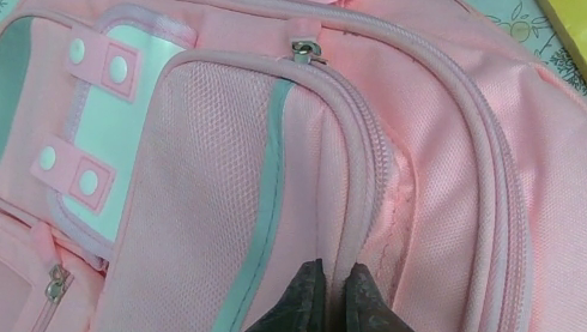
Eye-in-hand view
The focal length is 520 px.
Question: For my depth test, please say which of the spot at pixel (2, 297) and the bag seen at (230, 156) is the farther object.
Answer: the spot at pixel (2, 297)

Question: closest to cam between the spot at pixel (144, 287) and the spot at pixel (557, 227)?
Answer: the spot at pixel (557, 227)

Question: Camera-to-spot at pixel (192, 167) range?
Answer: approx. 18.1 centimeters

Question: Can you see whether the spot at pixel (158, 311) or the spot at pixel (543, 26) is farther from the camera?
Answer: the spot at pixel (543, 26)

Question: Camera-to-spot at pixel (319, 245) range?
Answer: approx. 14.3 centimeters

